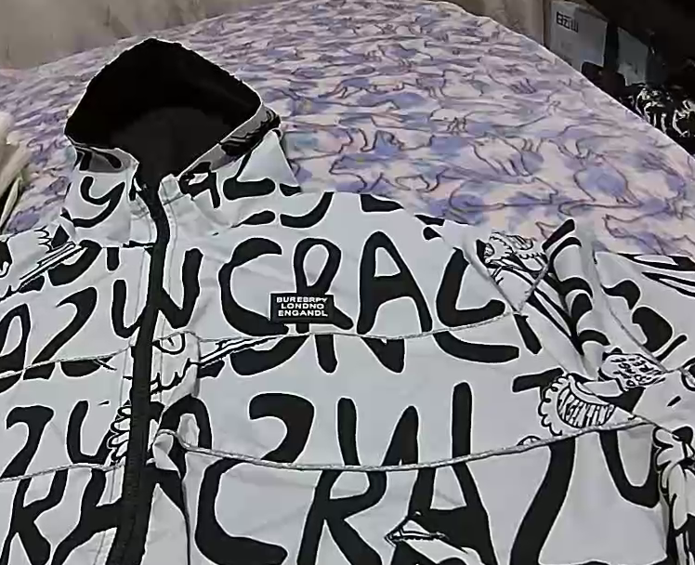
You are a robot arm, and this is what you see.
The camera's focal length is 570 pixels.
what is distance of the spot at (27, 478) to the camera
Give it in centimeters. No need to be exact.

30 centimeters.

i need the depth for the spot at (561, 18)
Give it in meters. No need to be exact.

1.34 meters.

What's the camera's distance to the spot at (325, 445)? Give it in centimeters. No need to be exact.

32 centimeters.

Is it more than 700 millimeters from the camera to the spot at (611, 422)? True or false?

False.

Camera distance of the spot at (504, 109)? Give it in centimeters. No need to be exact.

73 centimeters.

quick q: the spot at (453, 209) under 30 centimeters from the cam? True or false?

False.

